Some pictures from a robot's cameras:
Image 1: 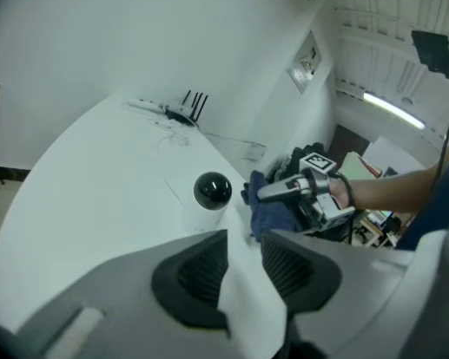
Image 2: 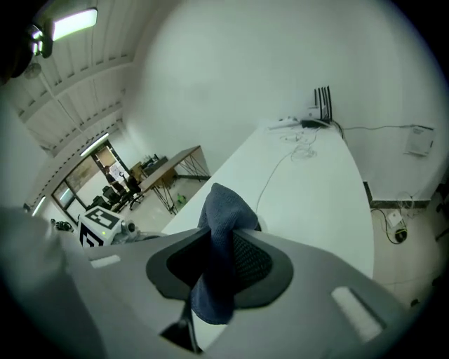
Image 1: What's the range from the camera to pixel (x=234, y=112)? around 44.7 inches
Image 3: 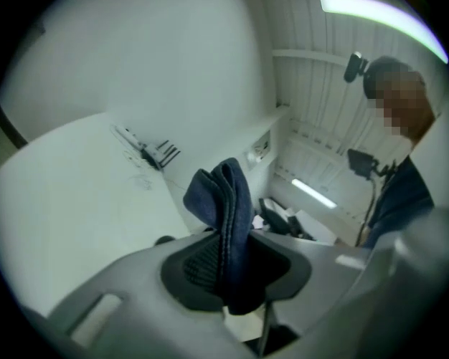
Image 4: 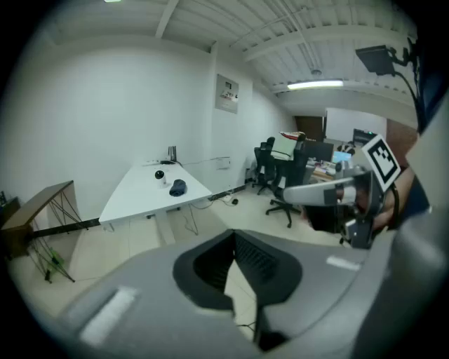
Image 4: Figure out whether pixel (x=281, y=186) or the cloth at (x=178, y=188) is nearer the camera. the cloth at (x=178, y=188)
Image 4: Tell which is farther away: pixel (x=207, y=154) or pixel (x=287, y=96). pixel (x=287, y=96)
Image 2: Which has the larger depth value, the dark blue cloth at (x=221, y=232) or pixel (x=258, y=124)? pixel (x=258, y=124)
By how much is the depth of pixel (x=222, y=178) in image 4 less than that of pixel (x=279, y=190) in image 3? 65.8 inches
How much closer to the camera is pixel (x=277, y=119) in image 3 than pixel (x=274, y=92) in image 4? 37.6 inches
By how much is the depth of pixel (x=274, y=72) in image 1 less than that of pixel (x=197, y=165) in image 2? 40.6 inches
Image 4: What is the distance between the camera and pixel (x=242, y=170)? around 84.5 inches
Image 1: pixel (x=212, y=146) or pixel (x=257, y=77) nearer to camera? pixel (x=212, y=146)
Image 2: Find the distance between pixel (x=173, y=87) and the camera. around 40.6 inches
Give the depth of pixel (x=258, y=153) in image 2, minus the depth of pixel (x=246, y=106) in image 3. -25.3 inches
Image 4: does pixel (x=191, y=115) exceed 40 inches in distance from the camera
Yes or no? yes
